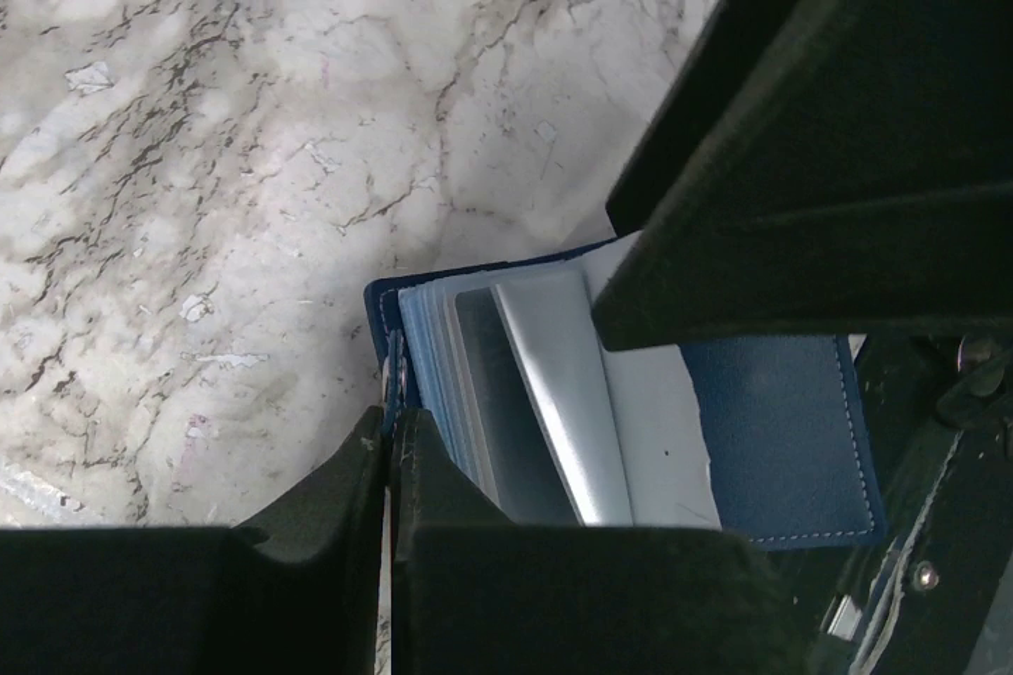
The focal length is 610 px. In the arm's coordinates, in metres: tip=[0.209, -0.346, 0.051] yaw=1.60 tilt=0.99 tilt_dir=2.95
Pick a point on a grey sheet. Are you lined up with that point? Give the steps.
Grey sheet: at (500, 401)
Going straight down, the gripper lands at: (359, 415)
Gap right in the image ~ 0.027 m
Gap up in the image ~ 0.005 m
Image right, in the arm's axes = (cos(yaw), sin(yaw)) = (cos(1.60), sin(1.60)) = (-0.029, 1.000)
Image up, in the arm's axes = (-sin(yaw), cos(yaw)) = (-1.000, -0.029)
Move = gap right * image right + gap up * image up = 0.027 * (-0.029, 1.000) + 0.005 * (-1.000, -0.029) = (-0.006, 0.027) m
Target = tip + move = (0.209, -0.346) + (-0.006, 0.027) = (0.203, -0.319) m
Length of the move = sqrt((-0.006)**2 + 0.027**2) = 0.028 m
Lined up (within 0.02 m)? 0.028 >= 0.02, so no
